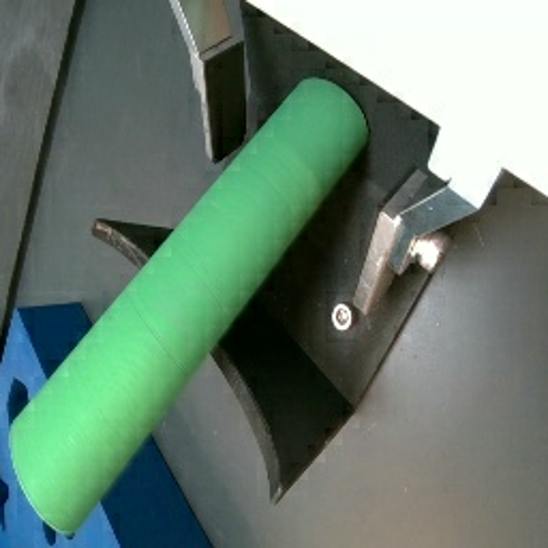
**the depth at the surface at (x=332, y=493)? Tell me briefly.**
172 millimeters from the camera.

**the depth at the surface at (x=63, y=142)? Tell me briefly.**
311 millimeters from the camera.

**the depth at the surface at (x=108, y=71)? Tell me briefly.**
273 millimeters from the camera.

